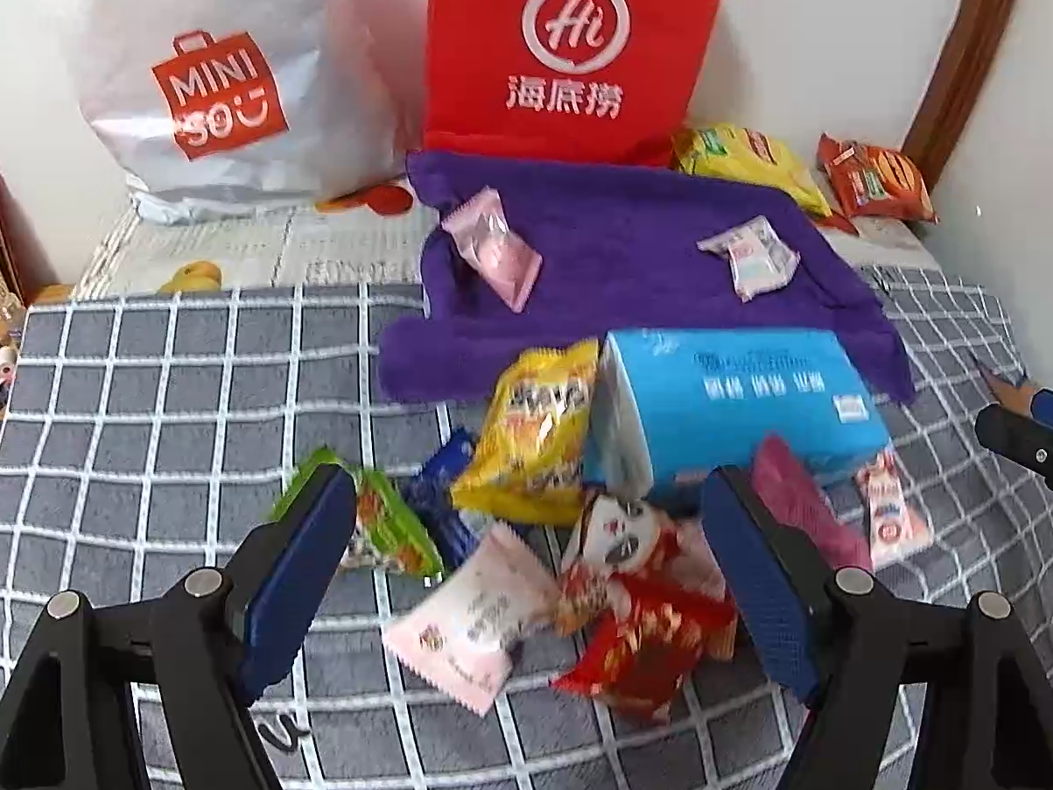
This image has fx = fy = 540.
Would a robot be mistaken if it reported that the red label at pixel (221, 87) appears left of the pink peach packet at pixel (478, 229) in the camera image?
Answer:
No
Would turning the camera to the right make the red label at pixel (221, 87) drift toward the edge of the frame?
Answer:
Yes
